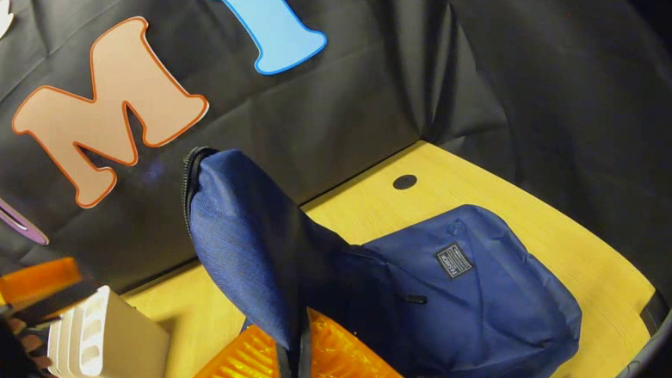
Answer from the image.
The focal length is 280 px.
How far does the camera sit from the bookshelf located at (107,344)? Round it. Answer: Around 26 cm
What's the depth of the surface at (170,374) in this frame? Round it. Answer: Around 32 cm
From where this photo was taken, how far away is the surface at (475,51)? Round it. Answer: Around 56 cm
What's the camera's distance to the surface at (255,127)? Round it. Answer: Around 50 cm
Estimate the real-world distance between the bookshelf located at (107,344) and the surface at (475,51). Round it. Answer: Around 104 cm
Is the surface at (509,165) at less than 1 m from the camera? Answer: Yes
